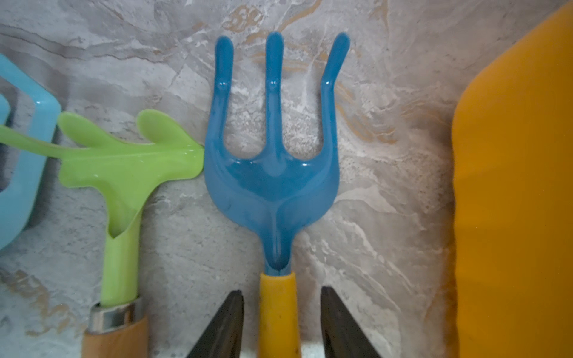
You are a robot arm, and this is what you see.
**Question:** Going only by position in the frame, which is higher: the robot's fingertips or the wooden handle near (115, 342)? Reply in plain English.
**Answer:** In the frame, the robot's fingertips appear higher than the wooden handle near (115, 342).

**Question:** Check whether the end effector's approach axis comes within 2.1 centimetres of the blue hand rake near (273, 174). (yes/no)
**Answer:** no

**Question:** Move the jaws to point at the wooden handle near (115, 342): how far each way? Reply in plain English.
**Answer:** For a straight-on approach to the wooden handle near (115, 342), shift the end effector 7 centimetres left and 0 centimetres down.

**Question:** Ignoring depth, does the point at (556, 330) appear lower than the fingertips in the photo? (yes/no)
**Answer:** Yes.

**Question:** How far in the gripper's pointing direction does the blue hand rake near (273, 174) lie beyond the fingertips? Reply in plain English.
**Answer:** Along the tool axis, the blue hand rake near (273, 174) sits beyond the tool tip by 3 centimetres.

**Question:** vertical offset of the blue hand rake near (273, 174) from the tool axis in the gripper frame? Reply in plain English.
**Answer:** The gripper's vertical error to the blue hand rake near (273, 174), expressed in its own frame, is 4 centimetres up.

